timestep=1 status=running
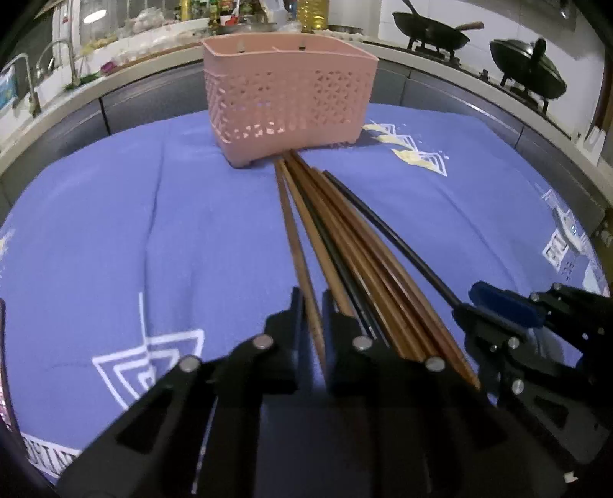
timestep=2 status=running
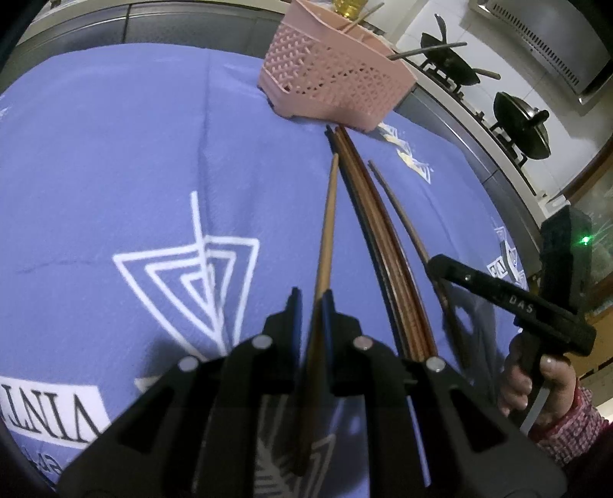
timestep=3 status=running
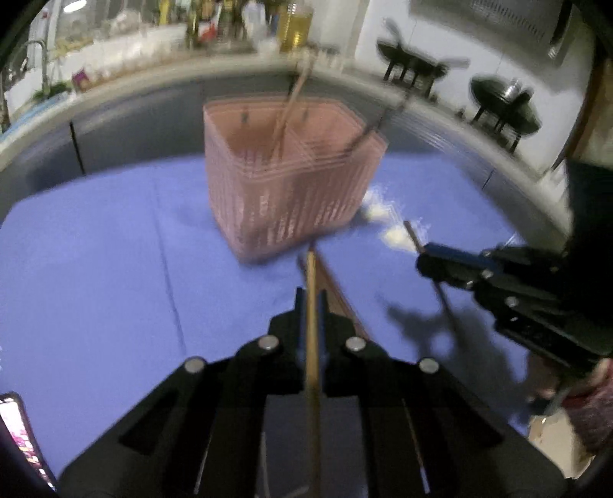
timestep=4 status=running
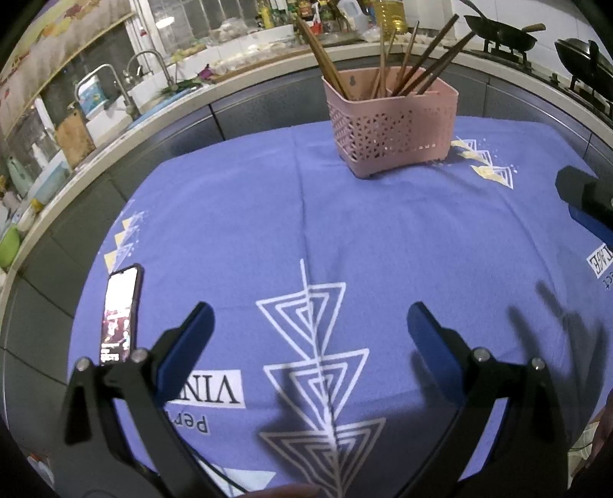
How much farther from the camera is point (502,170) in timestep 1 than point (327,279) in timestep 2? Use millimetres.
142 mm

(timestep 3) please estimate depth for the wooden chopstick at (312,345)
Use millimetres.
roughly 84 mm

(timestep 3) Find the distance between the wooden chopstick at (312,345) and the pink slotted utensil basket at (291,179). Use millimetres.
roughly 116 mm

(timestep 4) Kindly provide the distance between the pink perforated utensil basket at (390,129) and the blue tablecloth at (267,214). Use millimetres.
roughly 176 mm

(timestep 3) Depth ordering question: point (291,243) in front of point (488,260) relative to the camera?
nope

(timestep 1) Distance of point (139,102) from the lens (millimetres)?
roughly 400 mm

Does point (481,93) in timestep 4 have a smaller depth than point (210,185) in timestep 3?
nope

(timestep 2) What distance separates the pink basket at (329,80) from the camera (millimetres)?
roughly 187 mm

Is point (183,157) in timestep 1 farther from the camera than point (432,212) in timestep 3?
nope

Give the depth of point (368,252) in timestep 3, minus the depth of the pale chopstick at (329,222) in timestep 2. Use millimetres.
98 mm

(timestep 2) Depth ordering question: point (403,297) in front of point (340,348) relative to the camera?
nope

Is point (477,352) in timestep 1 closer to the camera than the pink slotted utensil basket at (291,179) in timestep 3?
yep

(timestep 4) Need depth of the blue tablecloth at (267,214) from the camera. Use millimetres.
roughly 278 mm

